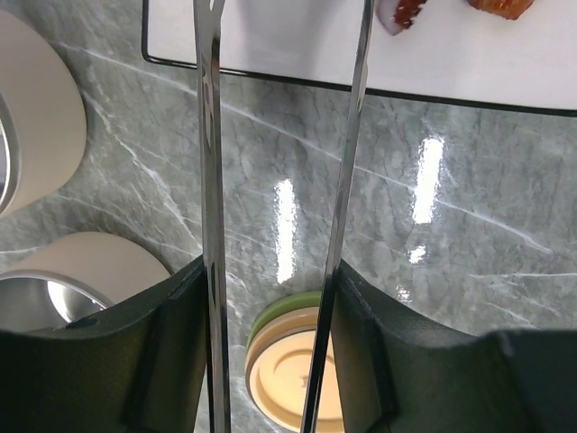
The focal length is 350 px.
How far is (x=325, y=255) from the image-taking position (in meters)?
0.238

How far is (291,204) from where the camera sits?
0.225 meters

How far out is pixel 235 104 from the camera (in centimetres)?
20.4

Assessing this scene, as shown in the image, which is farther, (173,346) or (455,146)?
(455,146)

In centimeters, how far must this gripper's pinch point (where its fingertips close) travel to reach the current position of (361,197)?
9.1

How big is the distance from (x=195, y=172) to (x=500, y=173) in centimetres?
18.4

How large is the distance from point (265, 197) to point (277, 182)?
1.2 cm

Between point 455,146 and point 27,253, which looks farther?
point 27,253

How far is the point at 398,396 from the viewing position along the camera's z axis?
59 millimetres

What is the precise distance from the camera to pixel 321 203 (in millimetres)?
223

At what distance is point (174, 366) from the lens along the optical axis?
92mm

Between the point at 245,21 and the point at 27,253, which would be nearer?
the point at 245,21

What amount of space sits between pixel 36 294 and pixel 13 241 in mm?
44

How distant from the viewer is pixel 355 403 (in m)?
0.089

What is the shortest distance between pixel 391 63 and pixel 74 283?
7.92 inches

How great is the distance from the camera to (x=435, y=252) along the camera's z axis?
0.227 m

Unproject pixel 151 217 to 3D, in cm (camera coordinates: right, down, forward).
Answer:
(-9.2, -0.1, 24.0)

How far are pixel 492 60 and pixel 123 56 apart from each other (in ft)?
0.640

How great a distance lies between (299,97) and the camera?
19.9cm

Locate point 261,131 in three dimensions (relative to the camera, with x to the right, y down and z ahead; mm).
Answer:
(-16, -52, 209)

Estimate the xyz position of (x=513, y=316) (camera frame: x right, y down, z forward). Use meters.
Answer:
(0.155, 0.067, 0.240)

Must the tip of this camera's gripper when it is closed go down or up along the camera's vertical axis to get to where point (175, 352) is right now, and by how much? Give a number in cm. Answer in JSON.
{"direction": "down", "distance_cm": 1.8}

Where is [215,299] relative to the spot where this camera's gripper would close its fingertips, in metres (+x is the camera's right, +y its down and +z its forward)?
(-0.022, 0.013, -0.014)

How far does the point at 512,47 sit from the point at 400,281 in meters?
0.147

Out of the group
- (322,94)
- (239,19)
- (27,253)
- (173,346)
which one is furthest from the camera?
(27,253)

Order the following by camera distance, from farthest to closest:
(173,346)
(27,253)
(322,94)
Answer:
(27,253), (322,94), (173,346)

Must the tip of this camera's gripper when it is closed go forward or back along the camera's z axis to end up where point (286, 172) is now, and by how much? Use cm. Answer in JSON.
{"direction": "forward", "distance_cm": 6.8}
